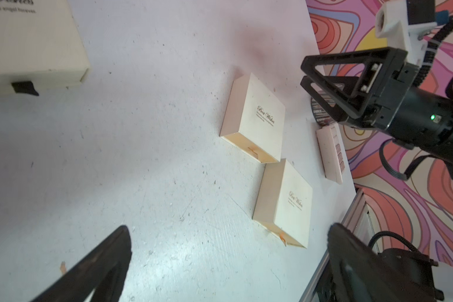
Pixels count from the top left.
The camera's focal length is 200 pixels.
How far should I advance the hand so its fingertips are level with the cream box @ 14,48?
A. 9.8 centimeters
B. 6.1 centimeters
B. 6.1 centimeters
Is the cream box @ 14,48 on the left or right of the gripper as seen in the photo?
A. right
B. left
B. left
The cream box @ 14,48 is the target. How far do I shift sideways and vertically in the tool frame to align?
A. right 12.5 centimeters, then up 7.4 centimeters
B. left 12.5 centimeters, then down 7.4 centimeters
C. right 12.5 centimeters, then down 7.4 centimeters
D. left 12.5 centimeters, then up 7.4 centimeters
D. left 12.5 centimeters, then up 7.4 centimeters
